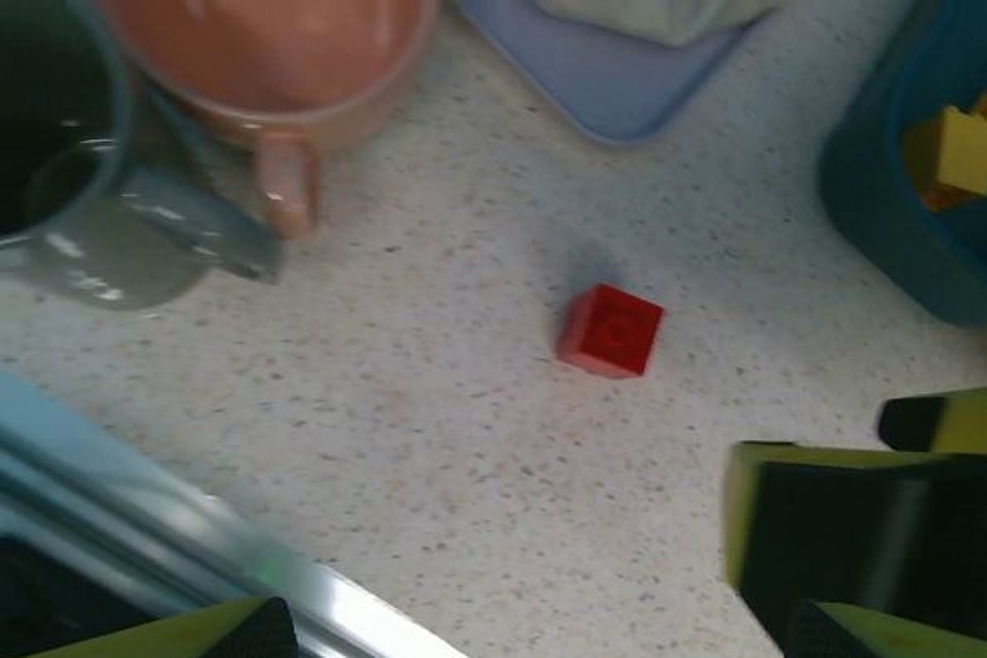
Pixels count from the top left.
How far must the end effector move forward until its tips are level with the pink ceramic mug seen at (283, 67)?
0.247 m
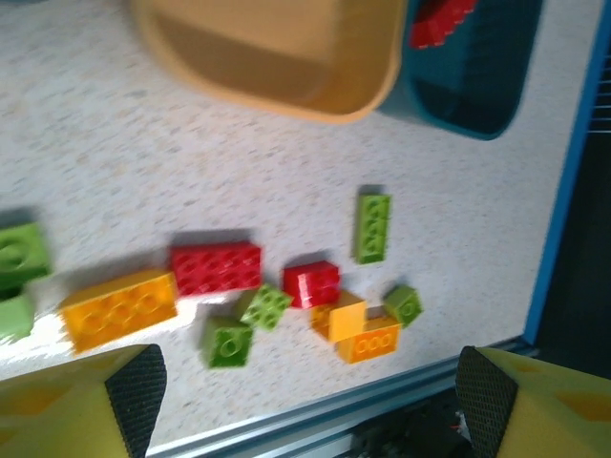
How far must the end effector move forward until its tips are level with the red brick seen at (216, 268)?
0.145 m
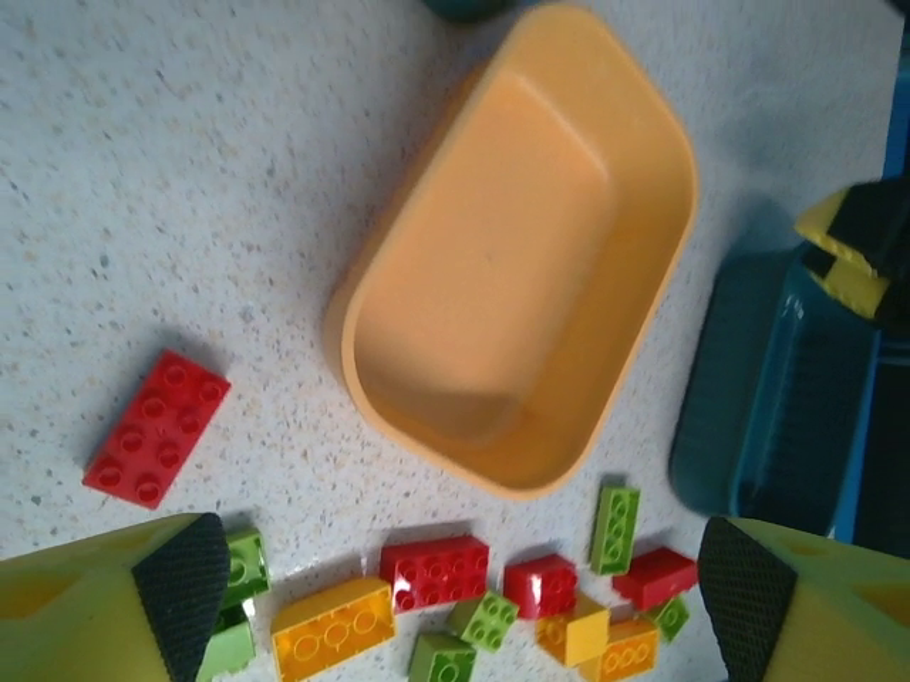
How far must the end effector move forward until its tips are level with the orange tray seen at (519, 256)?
0.270 m
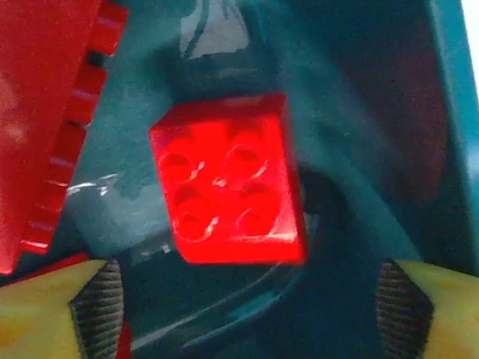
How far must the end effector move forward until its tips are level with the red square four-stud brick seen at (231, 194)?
0.023 m
